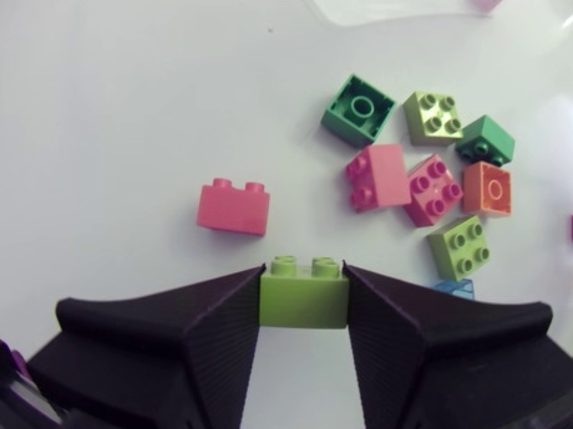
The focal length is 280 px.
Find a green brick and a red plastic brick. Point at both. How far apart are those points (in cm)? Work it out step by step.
Green brick: pixel (457, 243), depth ≈ 14.7 cm
Red plastic brick: pixel (233, 208), depth ≈ 12.2 cm
Gap in the image plane ≈ 12.3 cm
Depth gap = 14.7 − 12.2 = 2.5 cm
Distance = √(gap in the image plane² + depth gap²) = √(12.3² + 2.5²) = 12.6 cm
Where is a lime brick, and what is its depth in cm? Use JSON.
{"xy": [430, 107], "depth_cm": 15.7}
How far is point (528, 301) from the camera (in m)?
0.169
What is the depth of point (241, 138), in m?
0.160
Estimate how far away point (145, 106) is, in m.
0.155
